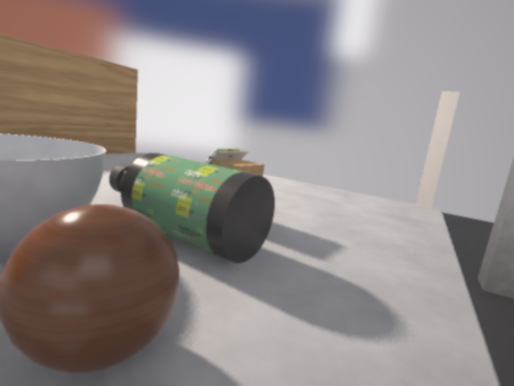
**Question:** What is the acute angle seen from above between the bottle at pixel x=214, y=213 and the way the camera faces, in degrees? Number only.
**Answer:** 57

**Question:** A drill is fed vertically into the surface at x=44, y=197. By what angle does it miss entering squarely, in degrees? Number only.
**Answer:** 75

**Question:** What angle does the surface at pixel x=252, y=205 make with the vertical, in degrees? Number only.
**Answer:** 0

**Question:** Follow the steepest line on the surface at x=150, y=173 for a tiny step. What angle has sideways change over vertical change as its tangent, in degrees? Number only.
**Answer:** 40

